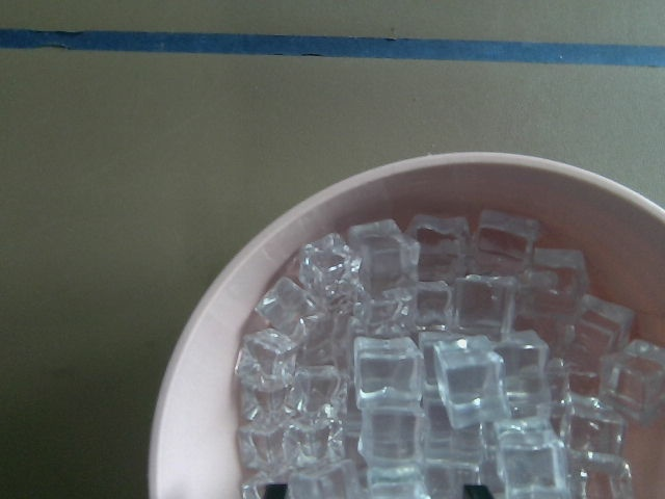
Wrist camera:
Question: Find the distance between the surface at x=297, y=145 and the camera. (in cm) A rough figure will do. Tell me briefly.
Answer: It's 25 centimetres away.

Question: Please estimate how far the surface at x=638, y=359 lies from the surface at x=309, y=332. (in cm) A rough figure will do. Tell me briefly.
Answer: That's roughly 13 centimetres.

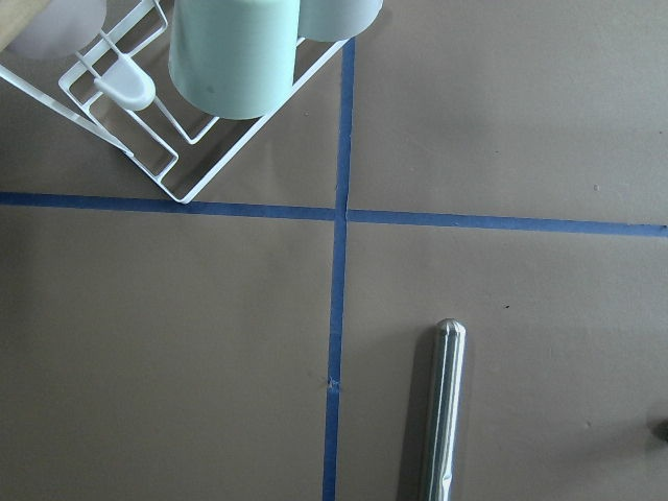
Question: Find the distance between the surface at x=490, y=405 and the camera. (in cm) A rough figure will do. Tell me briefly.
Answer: It's 38 centimetres away.

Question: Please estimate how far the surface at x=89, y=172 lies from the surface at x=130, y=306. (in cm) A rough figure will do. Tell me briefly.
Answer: That's roughly 11 centimetres.

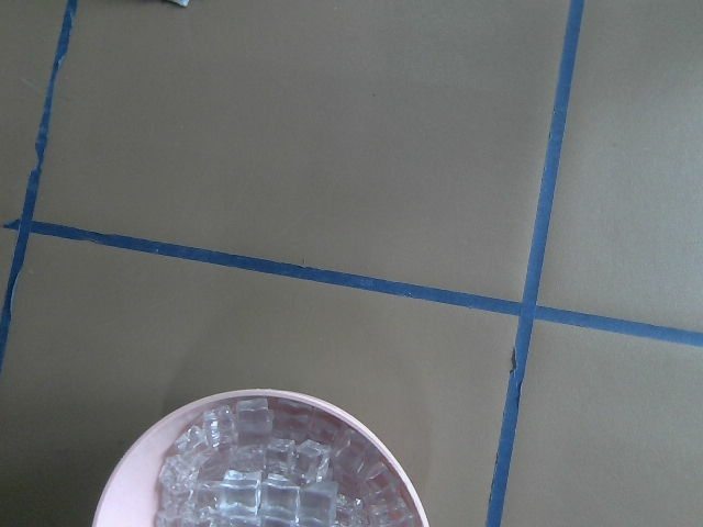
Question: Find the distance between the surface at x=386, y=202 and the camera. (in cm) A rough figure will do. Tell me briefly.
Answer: It's 39 centimetres away.

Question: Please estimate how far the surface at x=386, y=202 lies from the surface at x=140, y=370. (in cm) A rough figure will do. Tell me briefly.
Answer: That's roughly 23 centimetres.

